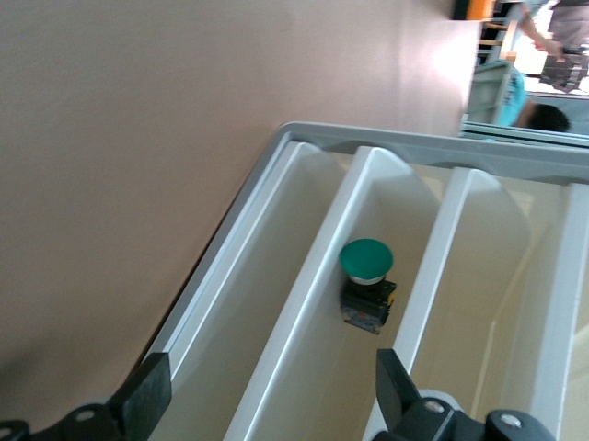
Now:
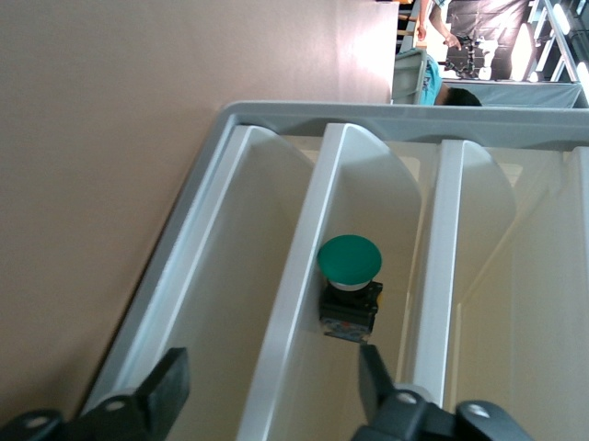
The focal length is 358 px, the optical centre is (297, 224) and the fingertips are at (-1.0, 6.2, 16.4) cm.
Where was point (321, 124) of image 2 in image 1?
[355, 146]
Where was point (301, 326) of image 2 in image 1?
[317, 314]
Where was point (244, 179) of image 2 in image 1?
[290, 185]
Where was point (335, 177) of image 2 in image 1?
[361, 191]
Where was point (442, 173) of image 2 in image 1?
[447, 195]
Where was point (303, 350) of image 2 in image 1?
[322, 334]
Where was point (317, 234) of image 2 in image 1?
[334, 237]
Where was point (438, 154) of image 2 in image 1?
[449, 179]
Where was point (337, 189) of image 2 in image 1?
[366, 200]
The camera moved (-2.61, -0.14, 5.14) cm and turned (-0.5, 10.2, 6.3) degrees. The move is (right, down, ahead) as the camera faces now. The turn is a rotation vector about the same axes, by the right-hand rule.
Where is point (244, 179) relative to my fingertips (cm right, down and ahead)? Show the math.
Match in image 1: (290, 185)
Lens distortion: small
Without the rotation = (290, 185) rotated by (0.5, -10.2, -6.3) degrees = (221, 186)
Disparity in x = 221 - 244 = -23 px
Pixels from centre = 221 - 297 = -76 px
Depth = (focal length * move right - pixels from centre * move ahead) / disparity = (358 * (-2.61) - (-76) * 5.14) / (-23) = (-934.38 - (-390.64)) / (-23) = -543.74 / (-23) = 23.6 cm
Right of the camera = (x - centre x) * depth / focal length = (244 - 297) * 23.6 / 358 = -3.5 cm
Down from the camera = (y - centre y) * depth / focal length = (179 - 224) * 23.6 / 358 = -3.0 cm
From the fingertips = (right, down, depth) - fingertips = (-3.5, -3.0, 23.6) - (-1.0, 6.2, 16.4) = (-2.5, -9.2, 7.2) cm
Would closing now pinch that exact spot? no
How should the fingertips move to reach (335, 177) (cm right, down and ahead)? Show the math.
Match in image 1: (361, 191)
Lens distortion: small
Without the rotation = (361, 191) rotated by (0.5, -10.2, -6.3) degrees = (293, 185)
Disparity in x = 293 - 335 = -42 px
Pixels from centre = 293 - 297 = -4 px
Depth = (focal length * move right - pixels from centre * move ahead) / disparity = (358 * (-2.61) - (-4) * 5.14) / (-42) = (-934.38 - (-20.56)) / (-42) = -913.82 / (-42) = 21.8 cm
Right of the camera = (x - centre x) * depth / focal length = (335 - 297) * 21.8 / 358 = 2.3 cm
Down from the camera = (y - centre y) * depth / focal length = (177 - 224) * 21.8 / 358 = -2.9 cm
From the fingertips = (right, down, depth) - fingertips = (2.3, -2.9, 21.8) - (-1.0, 6.2, 16.4) = (3.3, -9.1, 5.4) cm
Would closing now pinch that exact spot? no
